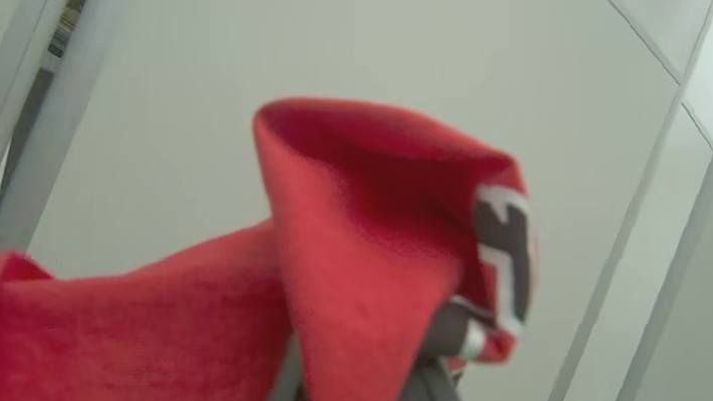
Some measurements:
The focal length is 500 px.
The distance from the camera to the point at <602, 135> is 100.2 cm.
As far as I can tell, the point at <64, 195> is 48.0 cm from the camera.
Of the point at <619, 217> and the point at <137, 173>, the one with the larger depth is the point at <619, 217>.
Comparing the point at <147, 241> with the point at <642, 97>, the object at greater depth is the point at <642, 97>.
